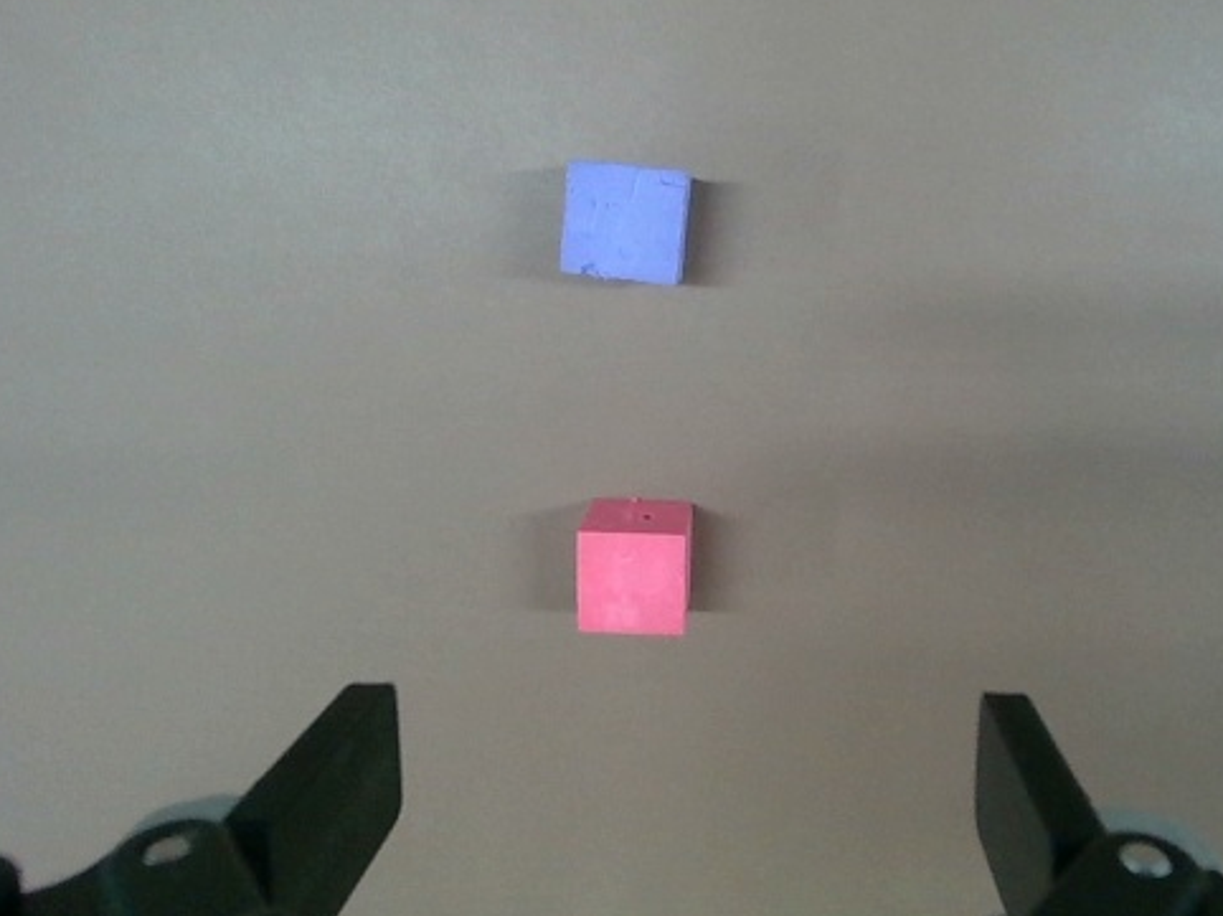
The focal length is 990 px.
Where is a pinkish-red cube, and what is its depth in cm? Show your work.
Location: (635, 564)
Edges: (630, 632), (636, 498)
Size in the image = sqrt((636 - 630)**2 + (632 - 498)**2) = 134 px
True size ~ 7.9 cm
Distance = focal length * true size / size in the image = 990 * 7.9 / 134 = 58.4 cm
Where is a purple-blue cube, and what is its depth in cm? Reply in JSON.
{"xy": [622, 224], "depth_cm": 50.9}
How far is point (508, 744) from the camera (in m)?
0.62
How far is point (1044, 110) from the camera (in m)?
0.56
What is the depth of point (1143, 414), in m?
0.59
